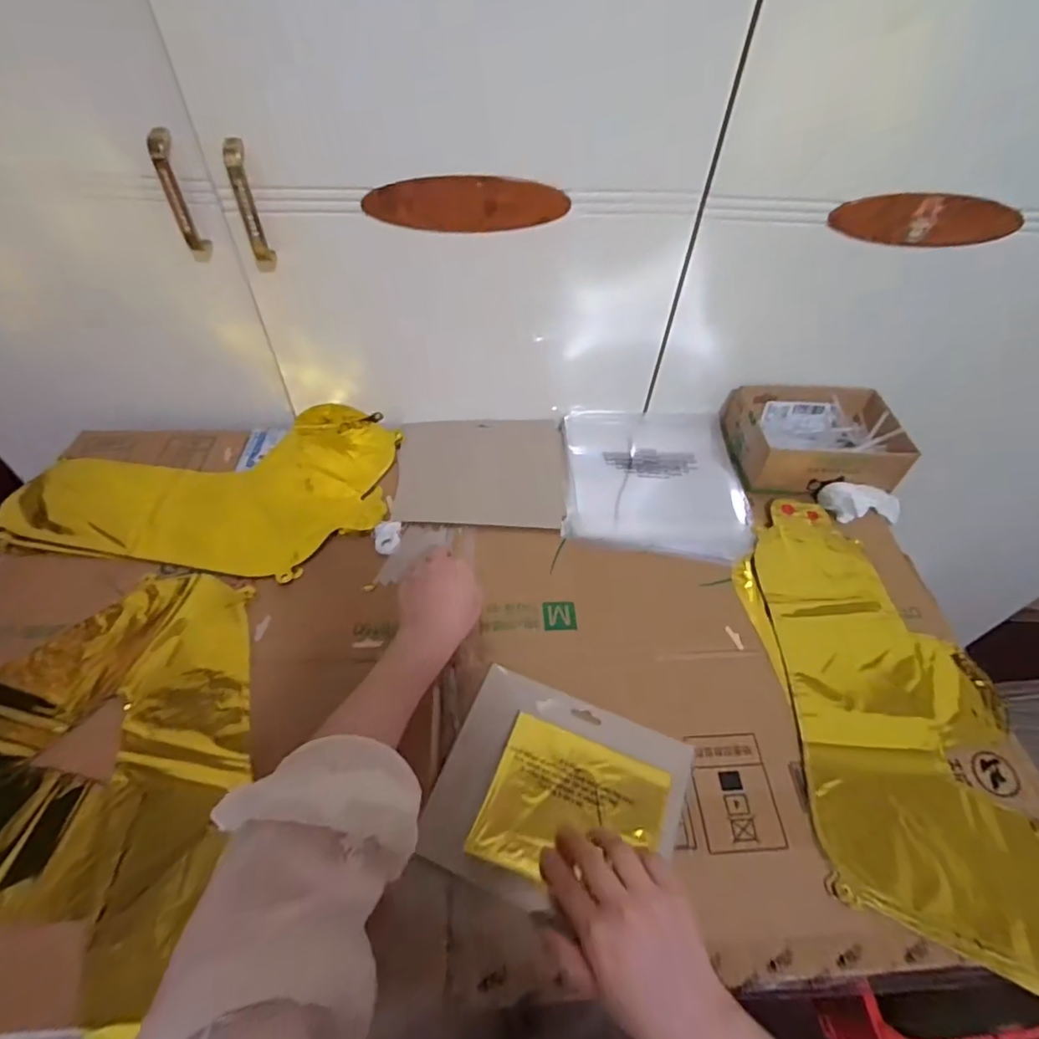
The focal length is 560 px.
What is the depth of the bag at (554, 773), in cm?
46.6
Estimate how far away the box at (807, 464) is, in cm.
70.2
